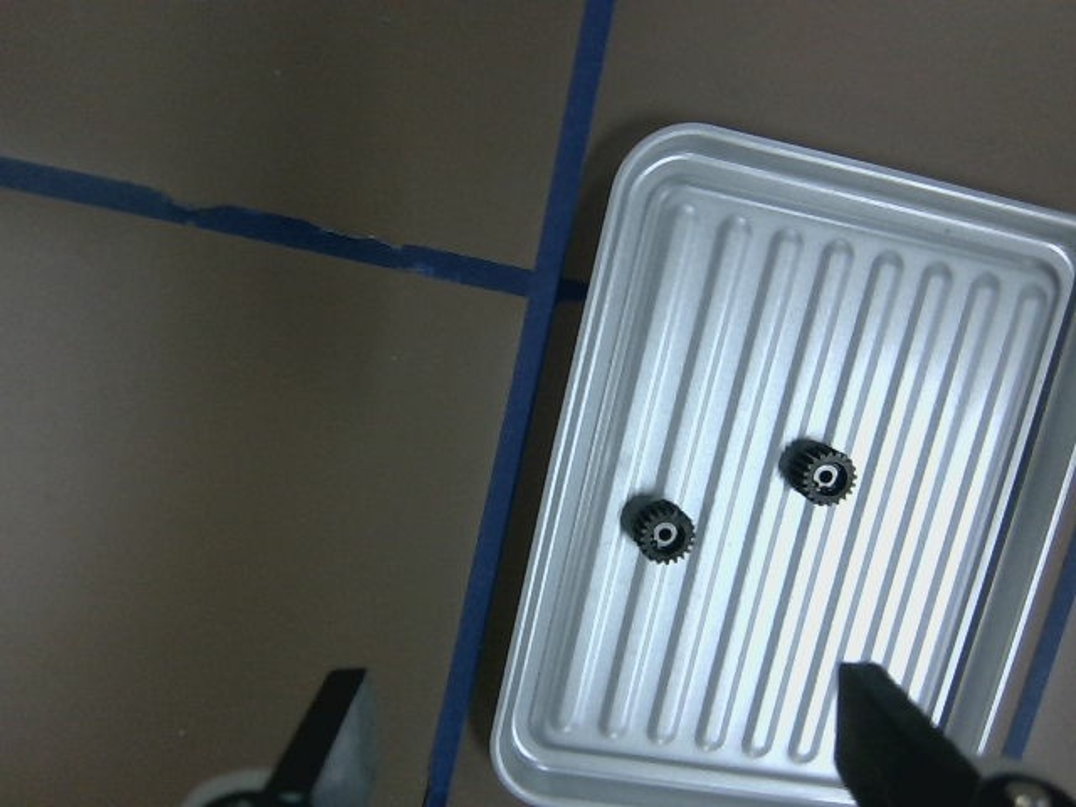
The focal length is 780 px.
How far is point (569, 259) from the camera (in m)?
0.280
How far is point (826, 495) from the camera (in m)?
0.289
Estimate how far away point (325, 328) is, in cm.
27.6
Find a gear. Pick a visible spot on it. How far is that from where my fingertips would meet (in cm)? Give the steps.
Where the fingertips would meet: at (598, 685), depth ≈ 16.0 cm
Gear: at (819, 471), depth ≈ 29.0 cm
Ahead = object depth - fingertip depth = 29.0 - 16.0 = 13.0 cm
Right of the fingertips ≈ 9.1 cm
Down from the fingertips ≈ -3.2 cm
Distance = √(ahead² + right² + down²) = √(13.0² + 9.1² + (-3.2)²) = 16.2 cm
